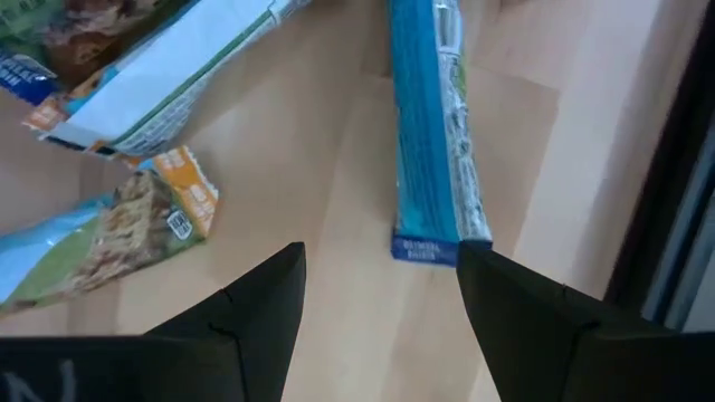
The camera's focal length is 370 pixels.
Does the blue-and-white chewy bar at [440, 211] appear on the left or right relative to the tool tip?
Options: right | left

right

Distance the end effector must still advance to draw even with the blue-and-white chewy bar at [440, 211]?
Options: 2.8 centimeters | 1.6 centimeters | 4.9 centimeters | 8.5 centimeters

2.8 centimeters

